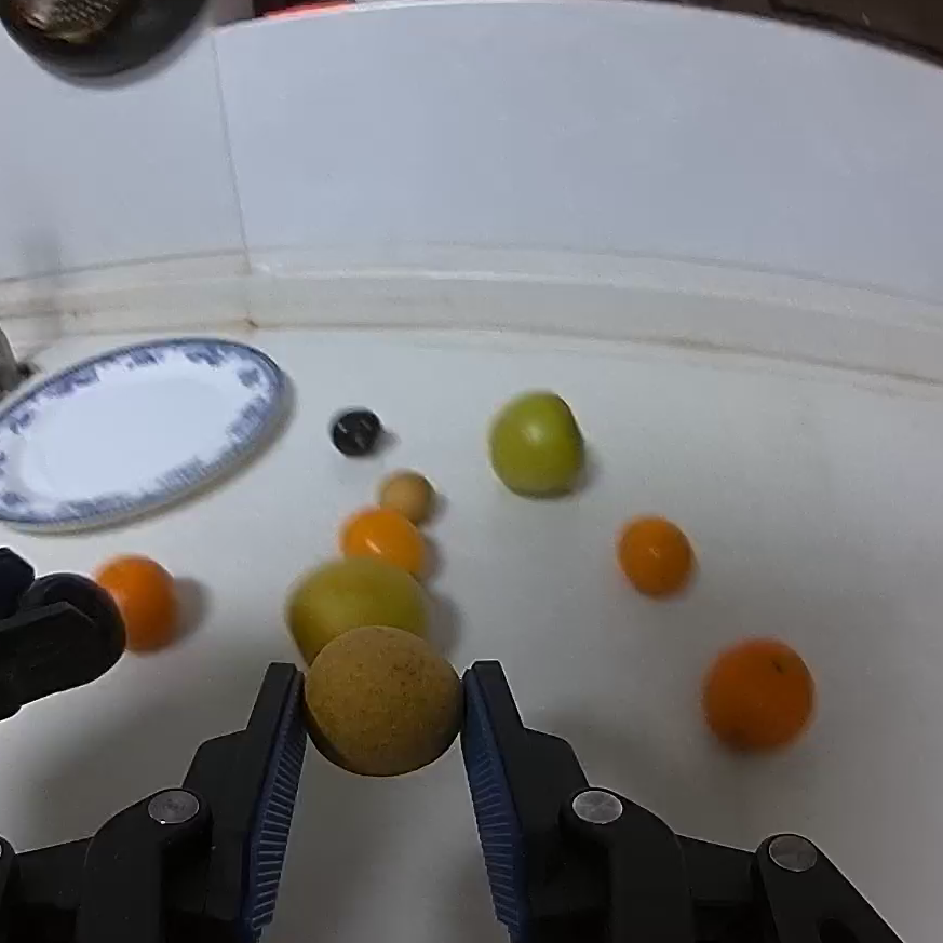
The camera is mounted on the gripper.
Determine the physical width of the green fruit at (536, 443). 4.7 centimeters
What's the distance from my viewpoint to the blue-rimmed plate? 41.2 centimeters
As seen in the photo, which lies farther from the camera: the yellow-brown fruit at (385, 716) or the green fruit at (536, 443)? the green fruit
